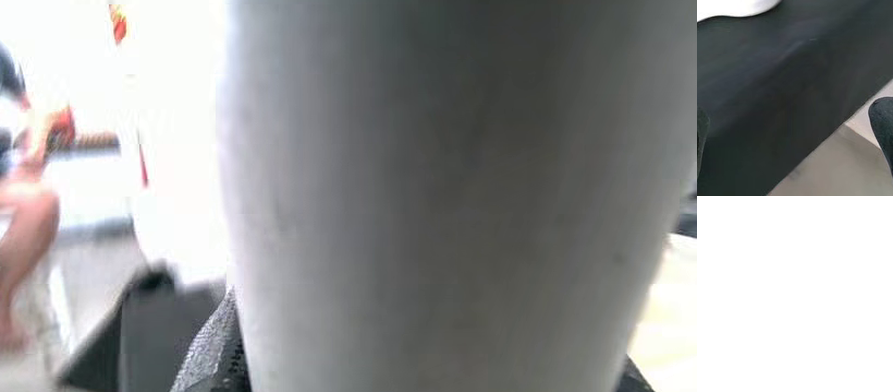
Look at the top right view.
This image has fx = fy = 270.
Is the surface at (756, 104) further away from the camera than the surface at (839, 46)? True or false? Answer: False.
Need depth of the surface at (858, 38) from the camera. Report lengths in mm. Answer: About 222 mm.
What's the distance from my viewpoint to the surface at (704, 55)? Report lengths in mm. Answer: About 177 mm.
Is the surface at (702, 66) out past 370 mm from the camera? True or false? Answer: False.
